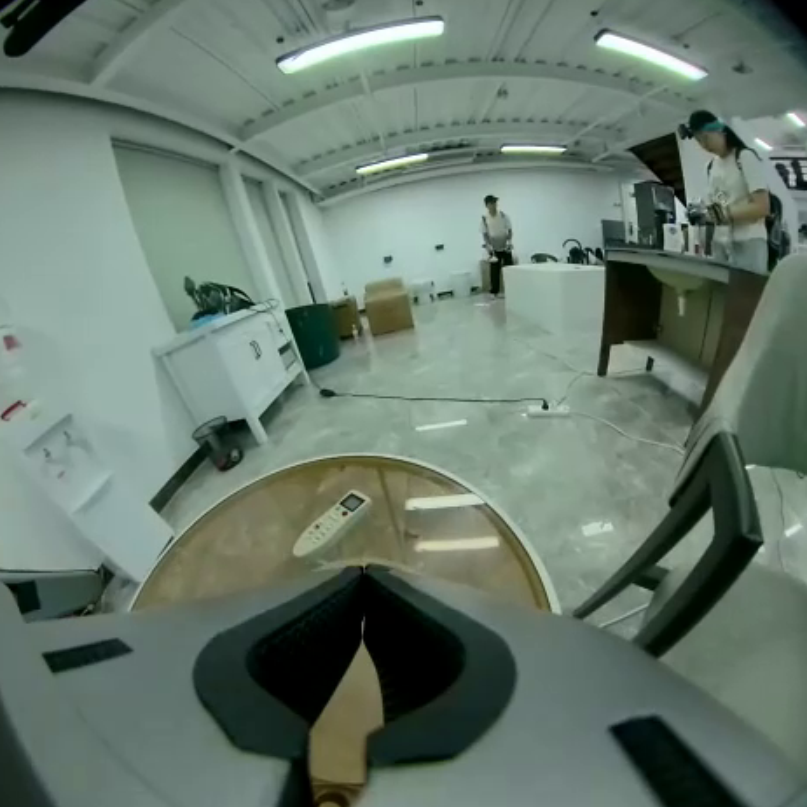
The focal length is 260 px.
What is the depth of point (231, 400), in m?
1.492
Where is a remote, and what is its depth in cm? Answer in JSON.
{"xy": [332, 523], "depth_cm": 35.0}
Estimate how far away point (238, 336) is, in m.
1.466
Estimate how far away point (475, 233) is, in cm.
429.9
